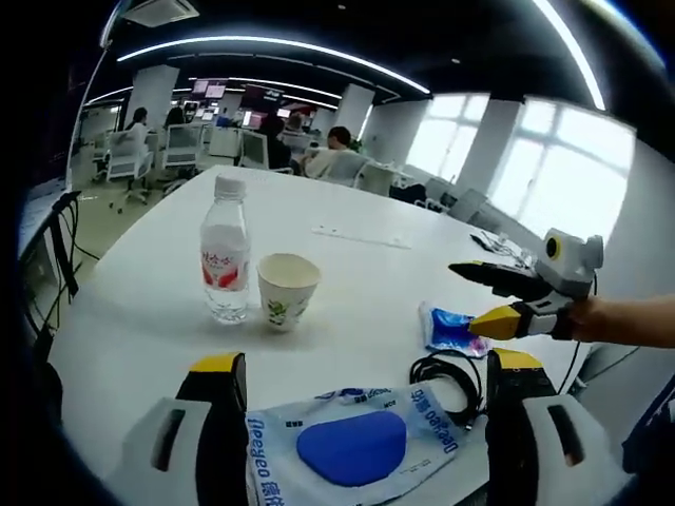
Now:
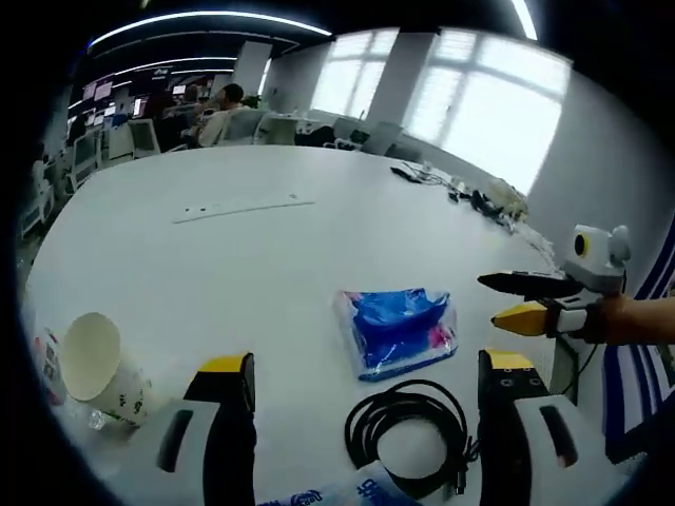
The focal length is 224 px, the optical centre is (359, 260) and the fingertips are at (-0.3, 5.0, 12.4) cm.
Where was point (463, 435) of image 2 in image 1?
[478, 397]
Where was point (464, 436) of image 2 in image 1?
[478, 398]
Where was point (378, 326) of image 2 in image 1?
[443, 323]
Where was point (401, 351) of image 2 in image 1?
[452, 343]
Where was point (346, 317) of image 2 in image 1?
[425, 314]
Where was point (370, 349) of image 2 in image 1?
[436, 335]
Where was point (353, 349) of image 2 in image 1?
[426, 331]
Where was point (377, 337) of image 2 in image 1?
[441, 329]
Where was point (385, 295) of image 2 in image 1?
[450, 313]
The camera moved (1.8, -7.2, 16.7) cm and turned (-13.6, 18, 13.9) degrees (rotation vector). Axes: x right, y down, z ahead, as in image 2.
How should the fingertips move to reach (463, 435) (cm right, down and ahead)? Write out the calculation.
In image 1: (478, 397)
Lens distortion: too large to triangulate
Estimated depth ~ 14.4 cm
Right of the camera ~ 9.8 cm
Down from the camera ~ 16.5 cm
From the fingertips = (right, down, depth) - fingertips = (9.8, 16.5, 14.4) - (-0.3, 5.0, 12.4) = (10.1, 11.5, 2.0) cm
Between the fingers? no
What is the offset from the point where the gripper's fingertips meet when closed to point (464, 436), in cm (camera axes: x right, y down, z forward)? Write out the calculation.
In image 1: (478, 398)
Lens distortion: too large to triangulate
Estimated depth ~ 14.3 cm
Right of the camera ~ 9.9 cm
Down from the camera ~ 16.6 cm
From the fingertips = (right, down, depth) - fingertips = (9.9, 16.6, 14.3) - (-0.3, 5.0, 12.4) = (10.2, 11.6, 1.9) cm
Between the fingers? no
